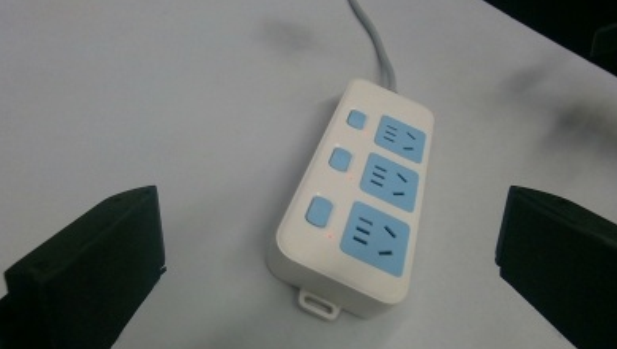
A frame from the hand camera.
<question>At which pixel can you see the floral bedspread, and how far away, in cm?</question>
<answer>I can't answer that: there isn't a floral bedspread in the photo.</answer>
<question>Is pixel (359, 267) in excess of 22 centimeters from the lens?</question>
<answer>no</answer>
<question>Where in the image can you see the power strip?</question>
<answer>(359, 202)</answer>
